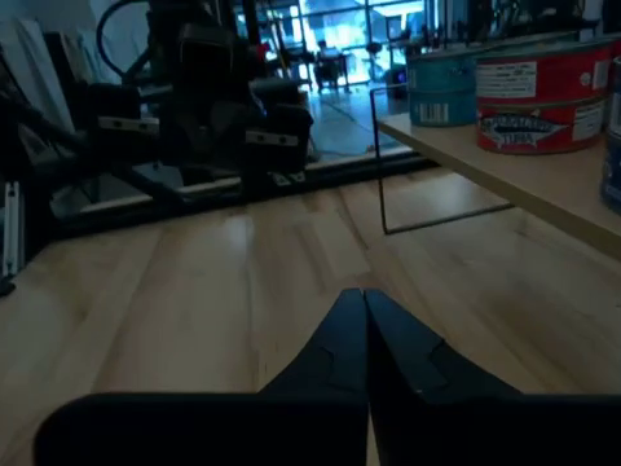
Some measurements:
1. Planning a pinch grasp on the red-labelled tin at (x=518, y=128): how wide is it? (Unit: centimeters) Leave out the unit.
3.2
